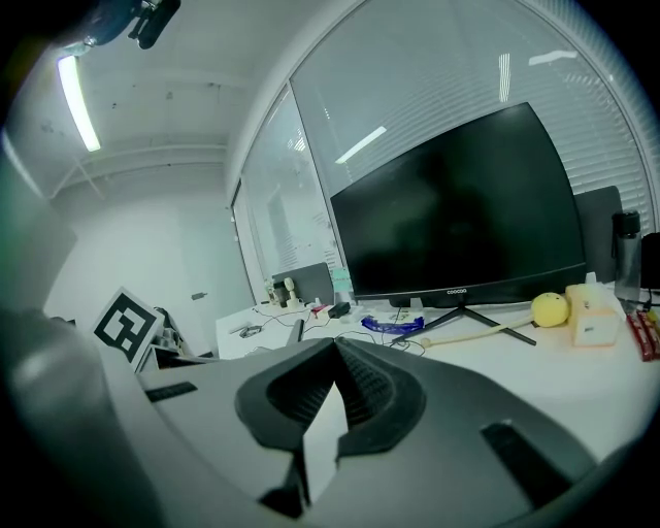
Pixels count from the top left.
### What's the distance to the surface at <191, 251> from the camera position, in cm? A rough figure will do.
Around 192 centimeters.

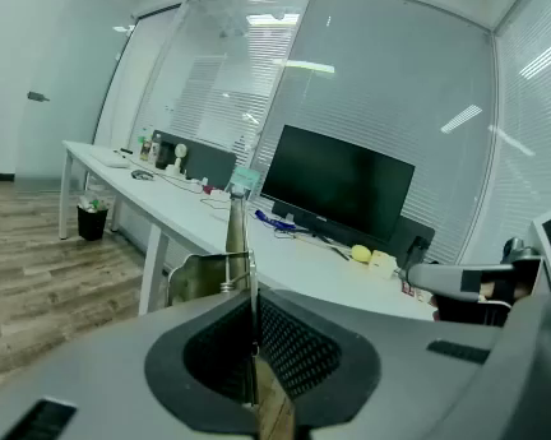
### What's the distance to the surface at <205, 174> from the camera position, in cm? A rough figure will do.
Around 111 centimeters.

